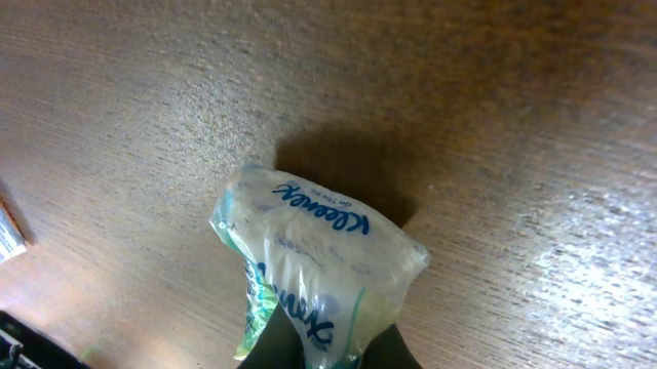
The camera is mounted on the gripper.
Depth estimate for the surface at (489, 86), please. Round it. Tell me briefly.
The distance between the lens and the surface at (489, 86) is 6 cm.
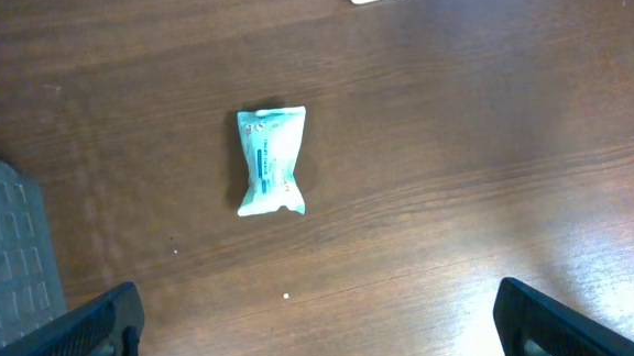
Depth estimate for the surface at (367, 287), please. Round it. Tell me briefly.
The distance between the lens and the surface at (367, 287) is 43 cm.
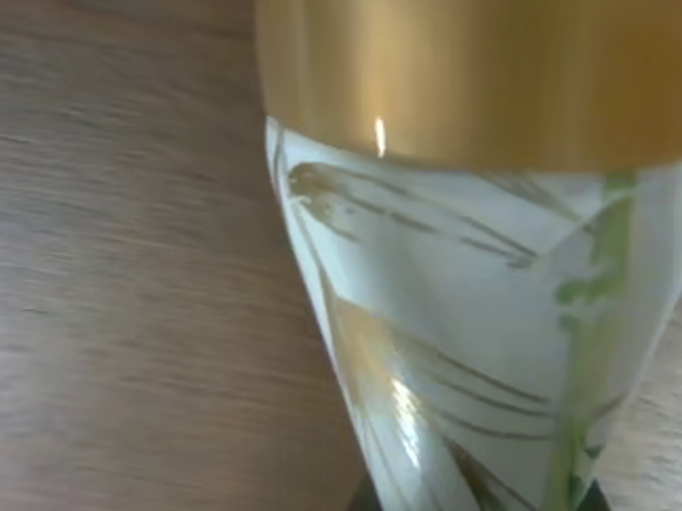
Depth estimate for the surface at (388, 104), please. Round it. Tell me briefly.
The distance between the lens and the surface at (388, 104) is 9 cm.
